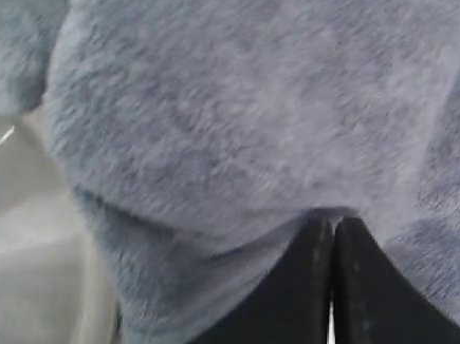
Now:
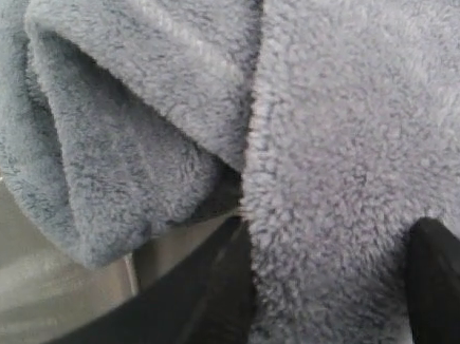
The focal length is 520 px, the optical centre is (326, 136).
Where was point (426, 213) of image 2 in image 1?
moved
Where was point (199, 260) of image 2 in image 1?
on the gripper
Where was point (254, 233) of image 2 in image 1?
moved
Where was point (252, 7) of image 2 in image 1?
out of view
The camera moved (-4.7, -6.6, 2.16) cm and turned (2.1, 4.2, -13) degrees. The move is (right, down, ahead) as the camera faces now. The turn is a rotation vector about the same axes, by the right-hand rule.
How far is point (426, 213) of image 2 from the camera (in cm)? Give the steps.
Match in image 1: it moved, so can't triangulate
Estimated depth ≈ 11.8 cm
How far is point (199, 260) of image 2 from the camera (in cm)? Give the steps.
Match in image 1: it moves with the camera, so can't triangulate
Estimated depth ≈ 9.3 cm
